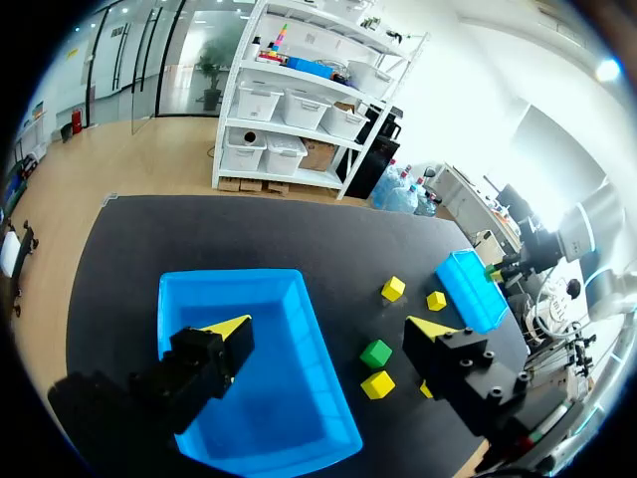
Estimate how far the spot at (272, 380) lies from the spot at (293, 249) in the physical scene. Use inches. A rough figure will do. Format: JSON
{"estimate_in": 9}
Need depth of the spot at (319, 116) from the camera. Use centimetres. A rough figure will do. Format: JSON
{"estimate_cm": 128}
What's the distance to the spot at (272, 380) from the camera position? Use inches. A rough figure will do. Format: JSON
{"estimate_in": 8}
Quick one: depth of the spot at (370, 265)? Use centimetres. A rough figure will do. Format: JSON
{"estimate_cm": 42}
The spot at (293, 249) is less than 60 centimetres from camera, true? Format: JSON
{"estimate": true}
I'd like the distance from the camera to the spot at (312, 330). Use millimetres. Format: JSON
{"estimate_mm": 217}
